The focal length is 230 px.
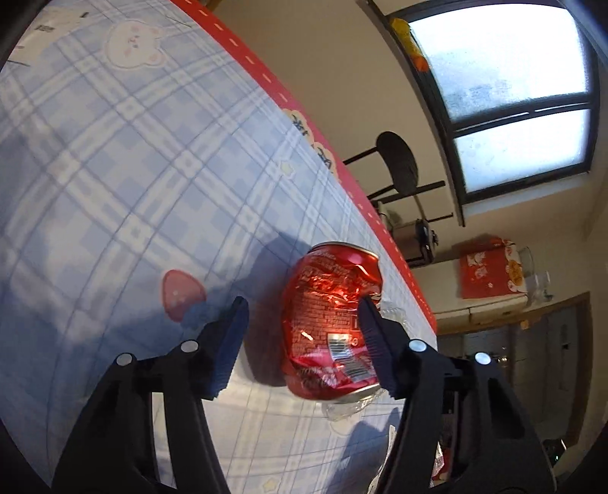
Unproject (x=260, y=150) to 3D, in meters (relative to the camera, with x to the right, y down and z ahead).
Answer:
(-0.034, -0.072, 0.167)

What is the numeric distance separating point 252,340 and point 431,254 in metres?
1.33

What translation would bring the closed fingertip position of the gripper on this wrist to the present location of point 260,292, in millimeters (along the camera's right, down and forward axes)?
(-27, -5, 9)

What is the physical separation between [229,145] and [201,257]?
0.259 ft

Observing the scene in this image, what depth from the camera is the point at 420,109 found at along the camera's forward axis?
0.86m

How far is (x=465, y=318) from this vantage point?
1493 mm

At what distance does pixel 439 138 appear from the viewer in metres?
0.97

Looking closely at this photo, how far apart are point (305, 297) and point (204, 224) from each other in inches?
2.63

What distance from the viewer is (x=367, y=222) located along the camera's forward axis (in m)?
0.31

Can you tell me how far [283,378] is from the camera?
13.5 centimetres

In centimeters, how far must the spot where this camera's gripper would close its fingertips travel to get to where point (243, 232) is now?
5.7

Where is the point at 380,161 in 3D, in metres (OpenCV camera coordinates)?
(0.417, -0.458, 1.202)

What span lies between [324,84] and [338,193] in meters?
0.88

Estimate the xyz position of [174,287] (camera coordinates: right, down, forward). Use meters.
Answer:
(-0.062, 0.021, 0.097)

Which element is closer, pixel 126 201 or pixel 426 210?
pixel 126 201

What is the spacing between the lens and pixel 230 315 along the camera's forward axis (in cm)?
9.5

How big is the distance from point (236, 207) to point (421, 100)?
1.09 metres

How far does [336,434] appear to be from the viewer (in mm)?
160

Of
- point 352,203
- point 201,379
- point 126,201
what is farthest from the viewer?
point 352,203

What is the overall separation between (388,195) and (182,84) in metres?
1.44

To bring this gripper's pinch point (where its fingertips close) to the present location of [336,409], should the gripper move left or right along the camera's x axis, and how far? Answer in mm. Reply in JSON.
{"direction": "right", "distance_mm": 26}

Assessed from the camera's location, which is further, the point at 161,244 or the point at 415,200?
the point at 415,200

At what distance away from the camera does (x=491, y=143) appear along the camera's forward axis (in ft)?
3.29

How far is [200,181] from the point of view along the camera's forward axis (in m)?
0.12

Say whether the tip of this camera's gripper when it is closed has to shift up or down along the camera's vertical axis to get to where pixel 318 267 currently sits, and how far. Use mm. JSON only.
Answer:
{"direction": "up", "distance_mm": 22}

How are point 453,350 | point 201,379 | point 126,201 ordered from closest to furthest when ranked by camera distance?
1. point 201,379
2. point 126,201
3. point 453,350

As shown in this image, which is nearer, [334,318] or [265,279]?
[334,318]
